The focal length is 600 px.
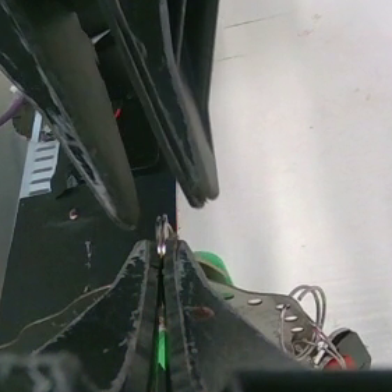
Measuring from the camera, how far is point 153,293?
4.26 inches

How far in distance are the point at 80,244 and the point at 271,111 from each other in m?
0.17

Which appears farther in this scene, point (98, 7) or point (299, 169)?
point (299, 169)

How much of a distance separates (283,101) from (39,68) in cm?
33.3

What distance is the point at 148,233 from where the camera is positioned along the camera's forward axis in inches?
16.32

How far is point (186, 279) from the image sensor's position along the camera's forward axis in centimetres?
11.3

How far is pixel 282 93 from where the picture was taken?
46.2cm

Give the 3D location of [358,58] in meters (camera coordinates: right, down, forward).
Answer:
(0.124, -0.105, 0.465)

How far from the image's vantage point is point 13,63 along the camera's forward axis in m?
0.14

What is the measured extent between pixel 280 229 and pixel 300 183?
0.124 ft

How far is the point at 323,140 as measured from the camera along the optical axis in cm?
42.8

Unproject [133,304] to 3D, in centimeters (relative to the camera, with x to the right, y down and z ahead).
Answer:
(-1.0, 1.8, 9.9)

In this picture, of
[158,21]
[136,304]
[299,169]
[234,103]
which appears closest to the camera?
[136,304]

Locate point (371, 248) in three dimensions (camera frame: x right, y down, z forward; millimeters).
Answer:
(106, 32, 371)

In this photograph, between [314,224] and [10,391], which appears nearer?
[10,391]

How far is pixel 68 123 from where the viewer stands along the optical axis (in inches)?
6.04

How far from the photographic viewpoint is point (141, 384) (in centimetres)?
6.8

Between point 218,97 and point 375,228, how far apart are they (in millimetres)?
167

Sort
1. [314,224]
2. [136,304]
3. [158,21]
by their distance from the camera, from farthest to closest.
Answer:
[314,224], [158,21], [136,304]

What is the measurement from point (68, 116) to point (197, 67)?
0.04m

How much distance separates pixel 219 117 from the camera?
463mm

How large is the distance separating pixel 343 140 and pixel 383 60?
0.268 feet

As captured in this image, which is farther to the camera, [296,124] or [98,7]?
[296,124]
